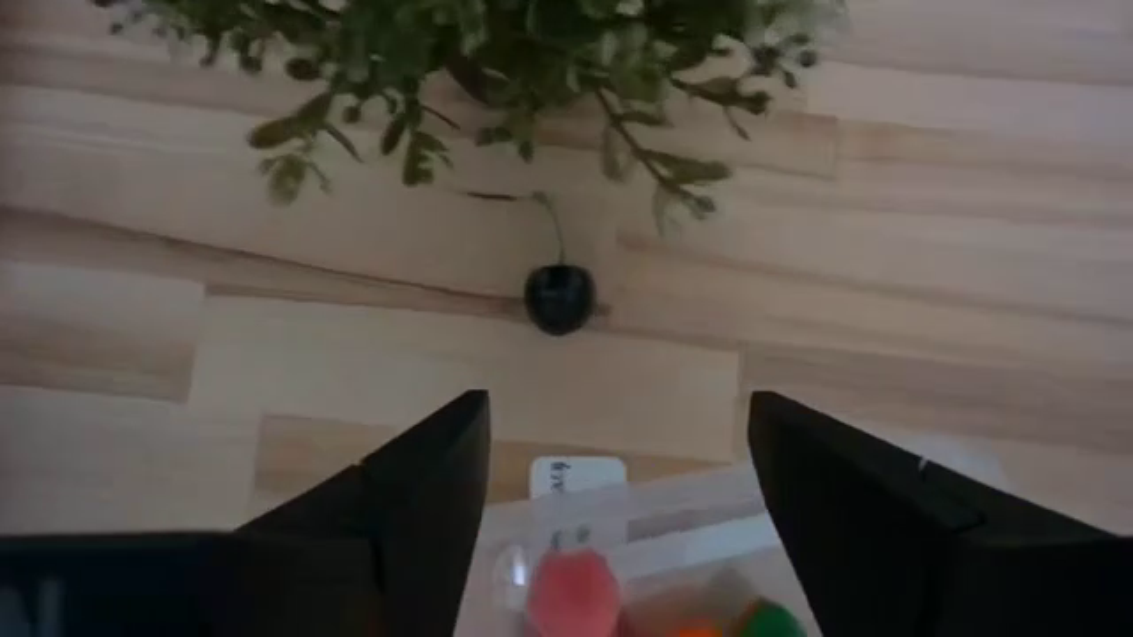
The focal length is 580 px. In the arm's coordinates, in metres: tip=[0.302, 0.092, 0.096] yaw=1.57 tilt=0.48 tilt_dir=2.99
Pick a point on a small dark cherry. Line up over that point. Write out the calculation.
Small dark cherry: pixel (560, 296)
Going straight down, the gripper lands at: (575, 409)
Error right in the picture ≈ -0.007 m
Error up in the picture ≈ 0.040 m
Picture right, in the arm's axes = (cos(yaw), sin(yaw)) = (cos(1.57), sin(1.57)) = (0.001, 1.000)
Picture up, in the arm's axes = (-sin(yaw), cos(yaw)) = (-1.000, 0.001)
Move = error right * picture right + error up * picture up = -0.007 * (0.001, 1.000) + 0.040 * (-1.000, 0.001) = (-0.040, -0.007) m
Target = tip + move = (0.302, 0.092) + (-0.040, -0.007) = (0.262, 0.085) m
Distance to move = sqrt((-0.040)^2 + (-0.007)^2) = 0.041 m
Lined up already (within 0.02 m)? 0.041 >= 0.02, so no
